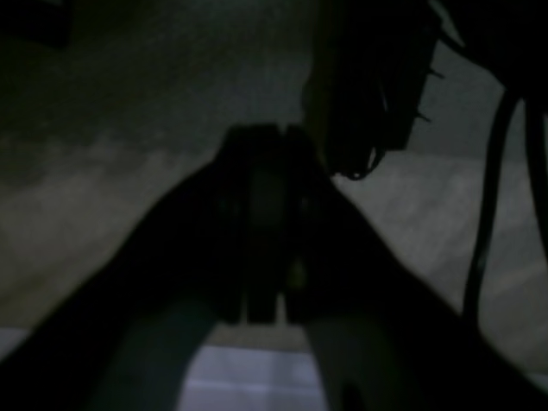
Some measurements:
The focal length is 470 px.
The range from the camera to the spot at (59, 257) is 97 centimeters.
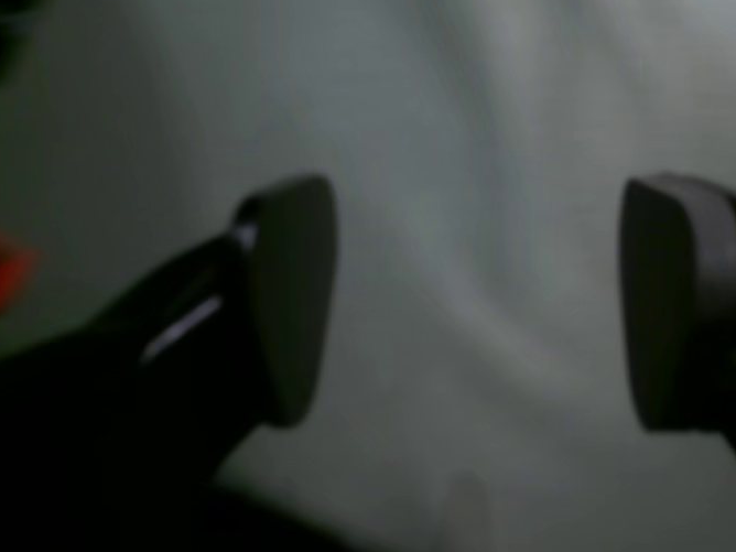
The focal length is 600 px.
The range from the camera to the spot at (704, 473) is 19 centimeters.
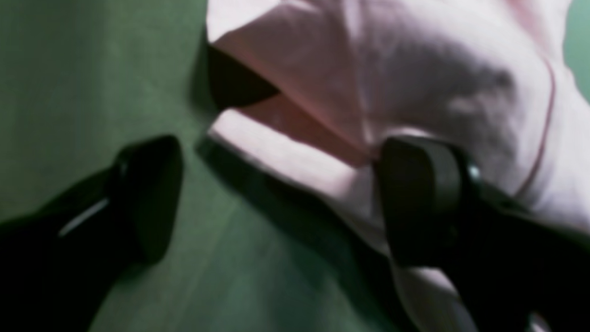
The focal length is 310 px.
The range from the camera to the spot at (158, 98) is 11 centimeters.
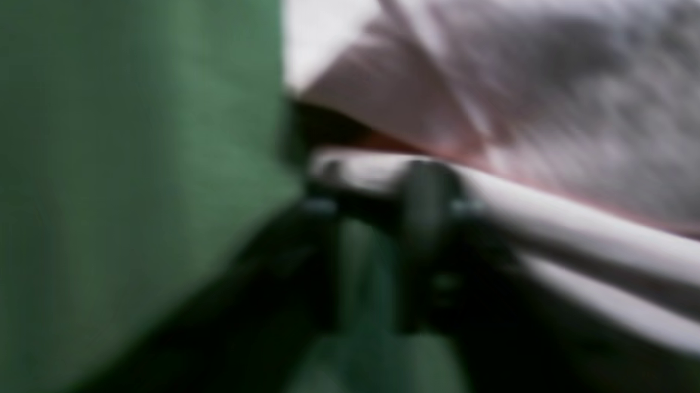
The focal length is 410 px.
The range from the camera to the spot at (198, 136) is 13 centimeters.
